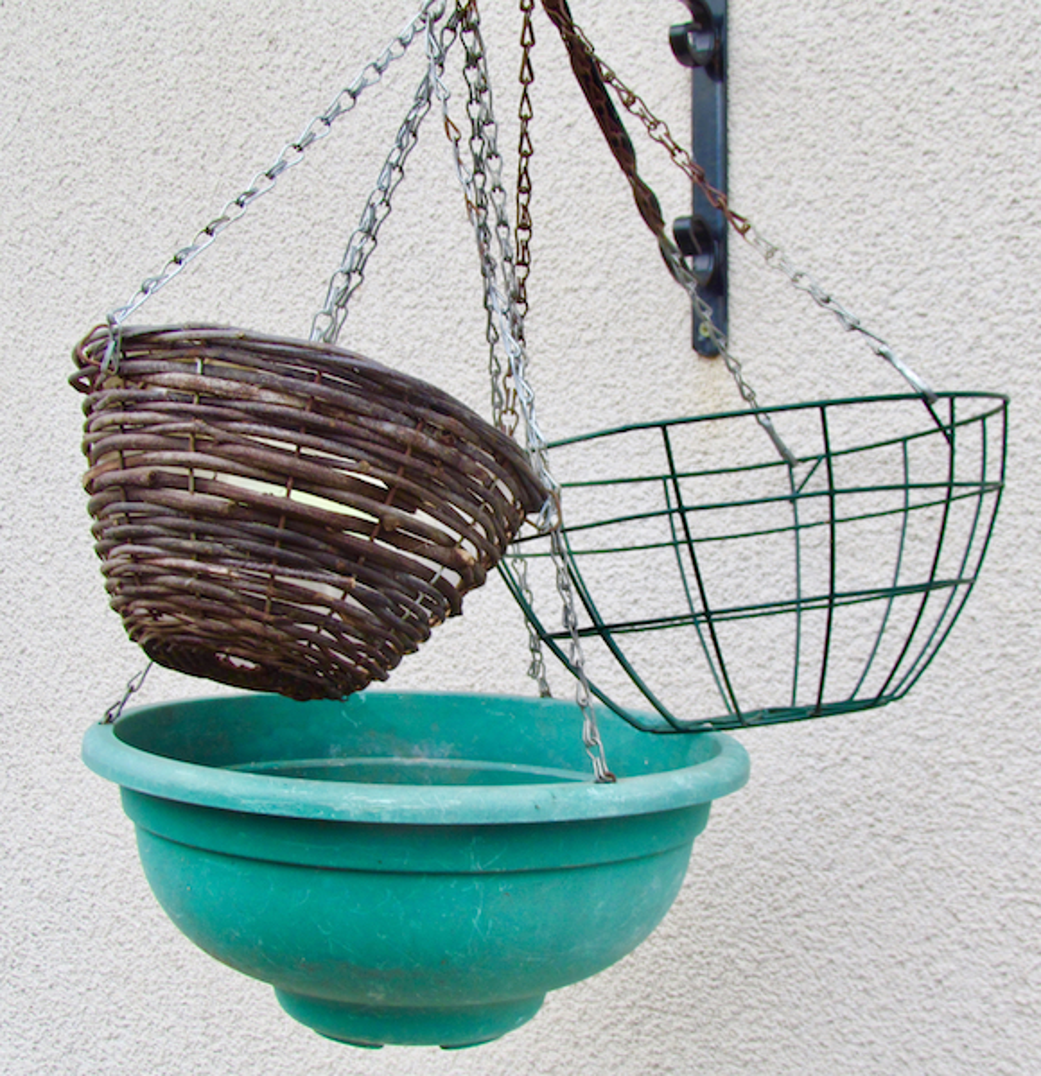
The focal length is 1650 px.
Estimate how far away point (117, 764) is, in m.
0.802
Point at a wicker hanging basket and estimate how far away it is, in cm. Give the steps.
Position in the image: (288, 503)
Endpoints: (83, 445), (496, 560)
Apparent size = sqrt((496 - 83)**2 + (560 - 445)**2) = 429 px
Real size ~ 20.2 cm
Depth = focal length * real size / apparent size = 1650 * 20.2 / 429 = 77.7 cm
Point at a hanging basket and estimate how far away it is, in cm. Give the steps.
Position in the image: (408, 849)
Endpoints: (139, 833), (682, 865)
Apparent size = sqrt((682 - 139)**2 + (865 - 833)**2) = 544 px
Real size ~ 26.2 cm
Depth = focal length * real size / apparent size = 1650 * 26.2 / 544 = 79.5 cm
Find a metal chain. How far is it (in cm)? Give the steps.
Position in the image: (742, 228)
Endpoints: (562, 31), (928, 400)
Apparent size = sqrt((928 - 562)**2 + (400 - 31)**2) = 520 px
Real size ~ 30.3 cm
Depth = focal length * real size / apparent size = 1650 * 30.3 / 520 = 96.1 cm
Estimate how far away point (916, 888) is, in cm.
110.5
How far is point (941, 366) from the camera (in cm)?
110.6
